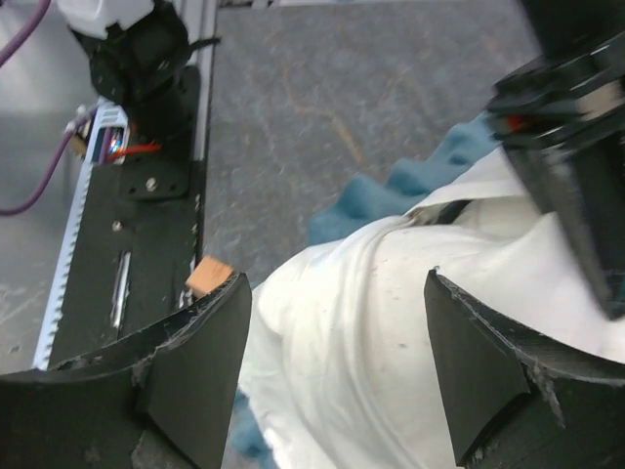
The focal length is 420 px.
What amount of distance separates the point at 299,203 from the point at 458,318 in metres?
0.340

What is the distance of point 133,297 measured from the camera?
0.391 meters

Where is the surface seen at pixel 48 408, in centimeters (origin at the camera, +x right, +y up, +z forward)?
(-3.0, -2.0, 5.0)

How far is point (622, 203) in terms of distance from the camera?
0.140m

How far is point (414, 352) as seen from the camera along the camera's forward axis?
163mm

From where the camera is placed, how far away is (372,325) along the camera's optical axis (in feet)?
0.569

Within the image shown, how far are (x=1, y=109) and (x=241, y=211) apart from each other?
0.321m

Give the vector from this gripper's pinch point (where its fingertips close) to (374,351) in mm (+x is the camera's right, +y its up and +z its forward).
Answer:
(16, -30, 19)

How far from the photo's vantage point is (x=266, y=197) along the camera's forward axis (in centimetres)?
44.3

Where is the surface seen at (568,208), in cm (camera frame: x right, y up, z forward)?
(8.9, 0.9, 14.0)

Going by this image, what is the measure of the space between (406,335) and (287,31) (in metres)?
0.524

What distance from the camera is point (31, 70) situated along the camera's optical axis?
1.784 ft

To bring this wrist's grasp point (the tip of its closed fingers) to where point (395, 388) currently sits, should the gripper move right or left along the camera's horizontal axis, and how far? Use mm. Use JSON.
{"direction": "right", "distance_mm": 24}

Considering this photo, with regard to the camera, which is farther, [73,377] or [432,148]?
[432,148]

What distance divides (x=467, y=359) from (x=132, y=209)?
40.6 cm

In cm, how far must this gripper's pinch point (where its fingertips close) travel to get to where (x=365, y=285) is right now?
3.9

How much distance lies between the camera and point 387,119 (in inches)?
19.36

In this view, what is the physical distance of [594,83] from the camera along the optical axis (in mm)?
111

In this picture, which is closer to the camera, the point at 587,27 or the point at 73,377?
the point at 73,377

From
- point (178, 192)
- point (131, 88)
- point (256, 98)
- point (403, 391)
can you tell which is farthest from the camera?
point (256, 98)

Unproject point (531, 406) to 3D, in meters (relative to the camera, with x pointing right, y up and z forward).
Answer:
(0.035, -0.028, 0.065)

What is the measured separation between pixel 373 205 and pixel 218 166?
0.830ft

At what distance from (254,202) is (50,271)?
19.8cm

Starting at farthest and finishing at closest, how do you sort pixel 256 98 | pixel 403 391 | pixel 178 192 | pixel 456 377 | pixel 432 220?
1. pixel 256 98
2. pixel 178 192
3. pixel 432 220
4. pixel 403 391
5. pixel 456 377

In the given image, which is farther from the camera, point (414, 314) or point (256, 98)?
point (256, 98)

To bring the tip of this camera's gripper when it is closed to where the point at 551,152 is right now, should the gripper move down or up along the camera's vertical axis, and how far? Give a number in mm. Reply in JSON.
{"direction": "up", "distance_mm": 44}

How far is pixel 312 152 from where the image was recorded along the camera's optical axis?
47.0 cm
